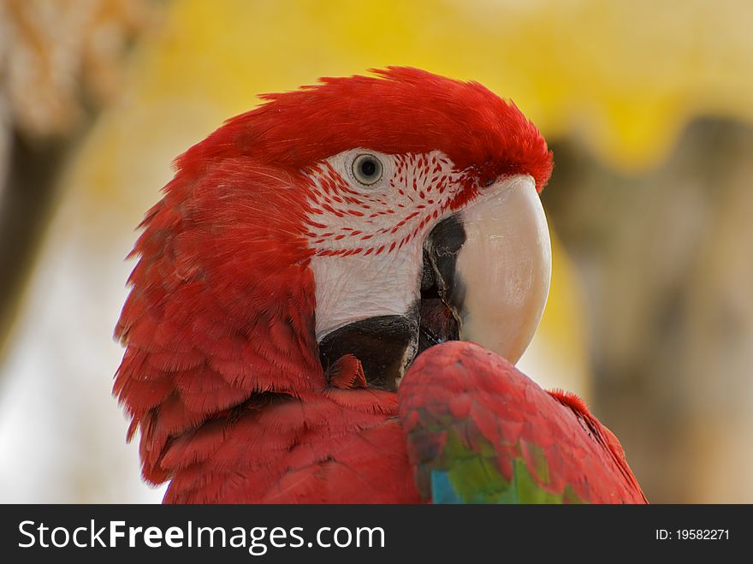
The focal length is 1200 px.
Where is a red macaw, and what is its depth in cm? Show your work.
Position in the image: (358, 307)
Edge pixels: (144, 234), (619, 444)
Size in the image = sqrt((619 - 144)**2 + (444 - 234)**2) = 519 px
Physical size ~ 18.5 cm
Distance = focal length * physical size / size in the image = 1200 * 18.5 / 519 = 42.8 cm
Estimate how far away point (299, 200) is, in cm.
43.7
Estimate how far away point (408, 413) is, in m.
0.379
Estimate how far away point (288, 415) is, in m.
0.400
